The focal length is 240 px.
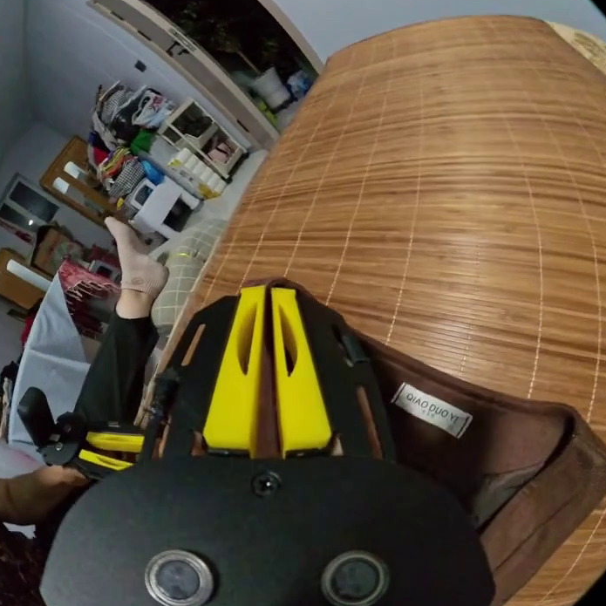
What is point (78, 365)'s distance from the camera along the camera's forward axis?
2.767 ft

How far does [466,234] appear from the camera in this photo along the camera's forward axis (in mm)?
217

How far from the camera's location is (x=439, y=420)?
0.17 m

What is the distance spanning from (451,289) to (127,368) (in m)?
0.66

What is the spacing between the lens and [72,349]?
892 mm

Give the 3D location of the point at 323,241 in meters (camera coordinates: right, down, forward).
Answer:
(0.029, -0.082, 0.319)

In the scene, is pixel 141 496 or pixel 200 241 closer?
pixel 141 496

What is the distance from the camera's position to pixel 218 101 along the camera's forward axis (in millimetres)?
1760

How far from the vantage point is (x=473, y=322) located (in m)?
0.19

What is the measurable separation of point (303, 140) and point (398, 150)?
252 millimetres

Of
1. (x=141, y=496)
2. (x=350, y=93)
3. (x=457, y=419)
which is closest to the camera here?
(x=141, y=496)

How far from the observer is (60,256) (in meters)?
2.85

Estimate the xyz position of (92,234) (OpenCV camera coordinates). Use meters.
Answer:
(-4.156, -1.393, 3.587)

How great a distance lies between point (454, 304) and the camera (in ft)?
0.66

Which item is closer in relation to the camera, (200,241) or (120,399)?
(120,399)

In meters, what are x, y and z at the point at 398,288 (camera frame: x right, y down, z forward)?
(0.097, -0.015, 0.240)

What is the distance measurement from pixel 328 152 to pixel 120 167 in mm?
2638

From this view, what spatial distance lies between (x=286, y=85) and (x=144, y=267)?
10.594 ft

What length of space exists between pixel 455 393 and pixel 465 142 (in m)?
0.32

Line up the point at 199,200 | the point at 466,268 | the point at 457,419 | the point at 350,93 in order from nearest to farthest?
the point at 457,419 → the point at 466,268 → the point at 350,93 → the point at 199,200

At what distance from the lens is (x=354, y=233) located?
0.30 metres

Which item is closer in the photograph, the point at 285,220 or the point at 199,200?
the point at 285,220

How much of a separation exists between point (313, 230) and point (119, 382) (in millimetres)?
556
